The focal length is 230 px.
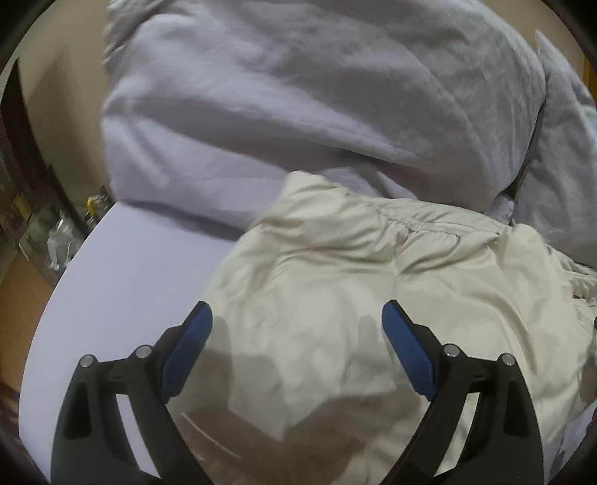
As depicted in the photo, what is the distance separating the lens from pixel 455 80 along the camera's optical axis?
0.386 ft

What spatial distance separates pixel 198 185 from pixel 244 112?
0.280ft

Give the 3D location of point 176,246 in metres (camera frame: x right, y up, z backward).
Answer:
(-0.127, -0.003, -0.218)

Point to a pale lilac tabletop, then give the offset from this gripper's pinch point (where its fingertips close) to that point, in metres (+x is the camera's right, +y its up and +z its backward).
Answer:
(131, 261), offset (-0.182, 0.014, -0.073)

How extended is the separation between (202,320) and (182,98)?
0.206 meters

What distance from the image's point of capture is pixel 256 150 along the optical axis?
0.647 feet

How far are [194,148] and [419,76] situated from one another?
213 millimetres

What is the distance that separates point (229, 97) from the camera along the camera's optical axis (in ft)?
0.561

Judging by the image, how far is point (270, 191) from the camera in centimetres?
20.7

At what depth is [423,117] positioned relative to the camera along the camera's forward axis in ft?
0.504

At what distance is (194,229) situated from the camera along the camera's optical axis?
9.11 inches

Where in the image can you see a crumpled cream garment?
(336,299)

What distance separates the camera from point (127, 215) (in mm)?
251

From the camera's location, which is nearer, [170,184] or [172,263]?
[172,263]

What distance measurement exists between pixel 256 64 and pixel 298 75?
3.8 centimetres

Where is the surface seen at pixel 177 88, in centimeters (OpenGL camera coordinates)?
(-11.8, 15.1, -16.4)

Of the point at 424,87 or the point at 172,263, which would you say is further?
the point at 172,263

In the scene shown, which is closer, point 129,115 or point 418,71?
point 418,71

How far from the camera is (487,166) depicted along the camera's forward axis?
0.533 ft
